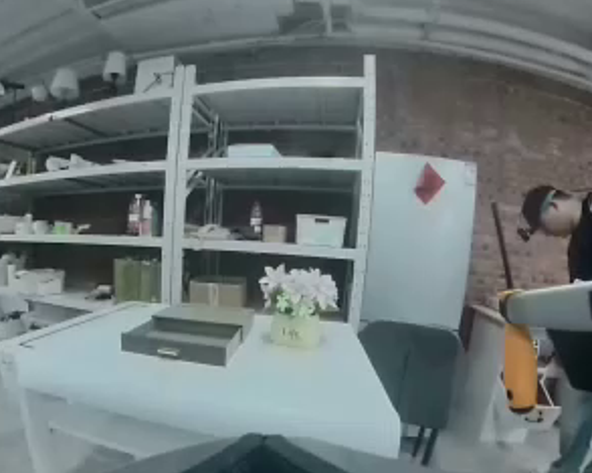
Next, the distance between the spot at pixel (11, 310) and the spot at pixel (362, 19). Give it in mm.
4033 mm
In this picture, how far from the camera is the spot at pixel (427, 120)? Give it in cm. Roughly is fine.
212 cm
